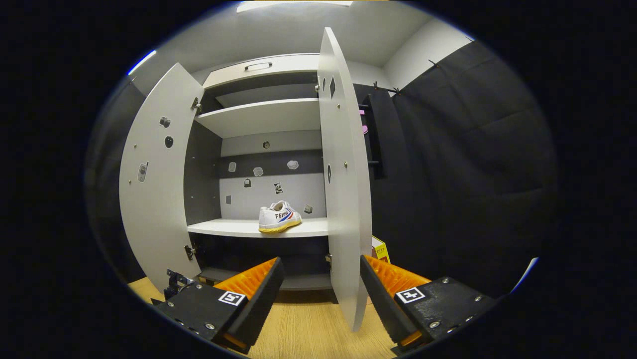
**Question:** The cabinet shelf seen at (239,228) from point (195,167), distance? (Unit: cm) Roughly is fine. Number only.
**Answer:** 31

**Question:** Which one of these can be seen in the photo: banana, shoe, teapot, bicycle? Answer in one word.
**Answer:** Shoe

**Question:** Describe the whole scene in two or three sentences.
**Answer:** A pale cabinet with dark inner panels stands with both of its doors swung wide, and a white shoe with a yellowish sole rests on one of its shelves. Dark stickers or patches dot the doors and the back panel. Two orange-padded gripper fingers reach in from the bottom of the view, and black curtain-like material hangs to the right.

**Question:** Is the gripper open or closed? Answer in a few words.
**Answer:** It is open

